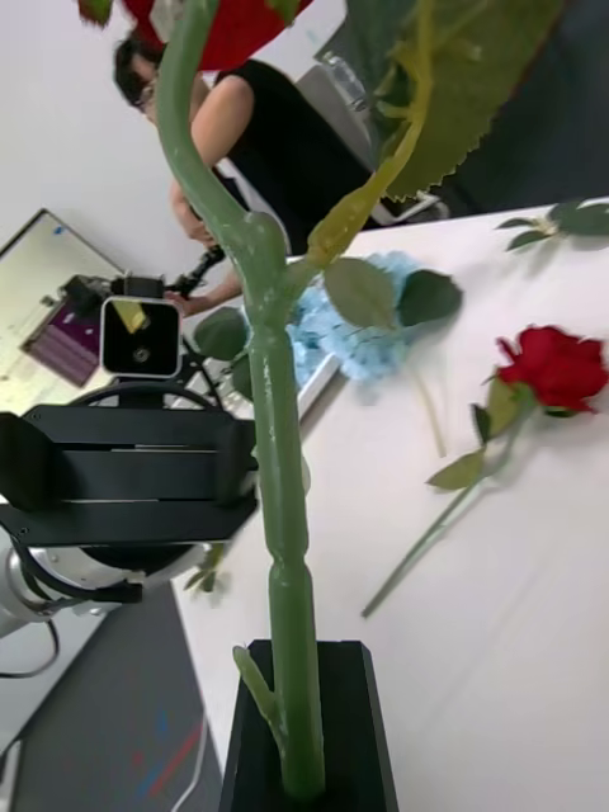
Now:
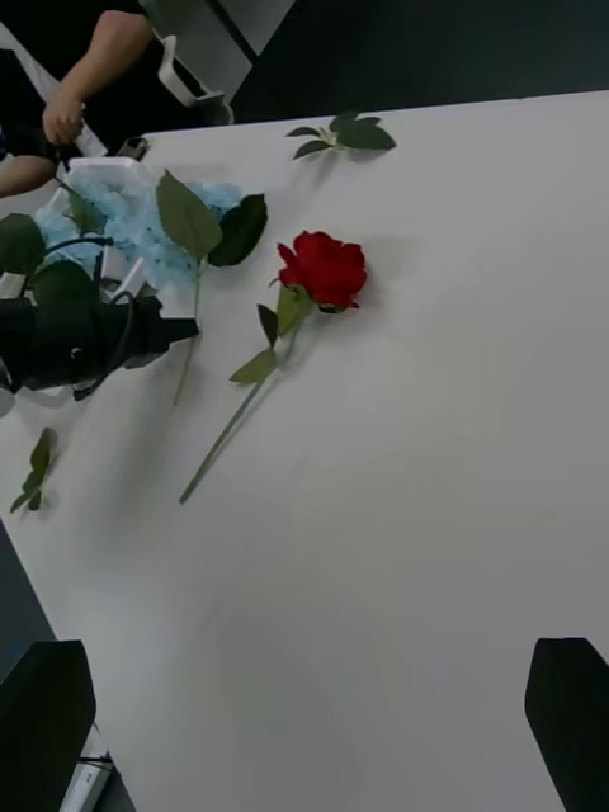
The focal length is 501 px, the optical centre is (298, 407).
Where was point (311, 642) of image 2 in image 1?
out of view
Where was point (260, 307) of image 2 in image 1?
[475, 408]
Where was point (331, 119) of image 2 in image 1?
[548, 209]
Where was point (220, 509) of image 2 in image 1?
[411, 634]
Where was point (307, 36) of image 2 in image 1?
[492, 140]
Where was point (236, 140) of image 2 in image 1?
[435, 235]
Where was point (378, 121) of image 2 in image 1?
[607, 207]
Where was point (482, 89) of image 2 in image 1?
out of view
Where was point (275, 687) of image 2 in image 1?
out of view
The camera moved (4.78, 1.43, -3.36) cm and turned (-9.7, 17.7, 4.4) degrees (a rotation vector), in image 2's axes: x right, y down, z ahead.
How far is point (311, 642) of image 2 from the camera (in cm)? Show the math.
In image 1: out of view, so can't triangulate
Estimated depth ≈ 38.0 cm
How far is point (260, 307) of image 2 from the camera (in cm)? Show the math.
In image 1: (475, 408)
Lens distortion: small
Without the rotation = (475, 408) rotated by (9.7, -17.7, -4.4) degrees = (311, 317)
Shift in x = 311 - 260 = 51 px
Pixels from centre = 311 - 298 = 13 px
Depth = (focal length * move right - pixels from centre * move ahead) / shift = (501 * 4.78 - 13 * (-3.36)) / 51 = (2394.78 - (-43.68)) / 51 = 2438.46 / 51 = 47.8 cm
